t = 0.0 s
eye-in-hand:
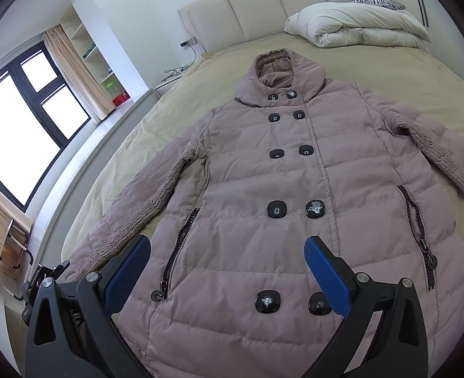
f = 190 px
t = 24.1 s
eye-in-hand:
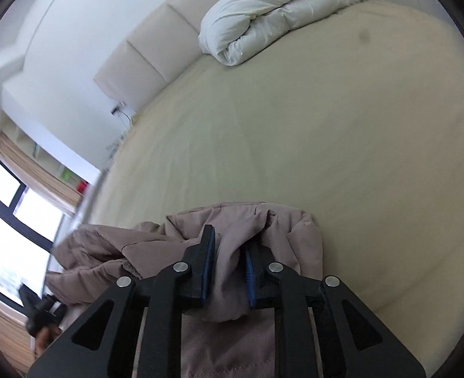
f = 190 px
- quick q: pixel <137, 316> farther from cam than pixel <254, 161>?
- No
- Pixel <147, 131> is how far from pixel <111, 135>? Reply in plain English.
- 1366mm
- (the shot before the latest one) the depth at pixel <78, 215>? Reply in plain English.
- I'd say 490mm.
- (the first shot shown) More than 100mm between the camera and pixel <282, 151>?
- Yes
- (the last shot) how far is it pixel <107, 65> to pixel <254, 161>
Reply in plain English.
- They're about 1717mm apart.
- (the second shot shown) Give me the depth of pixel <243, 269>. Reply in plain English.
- The camera is 95mm from pixel <243, 269>.
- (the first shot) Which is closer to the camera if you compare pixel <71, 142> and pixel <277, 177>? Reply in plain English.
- Pixel <277, 177> is nearer.
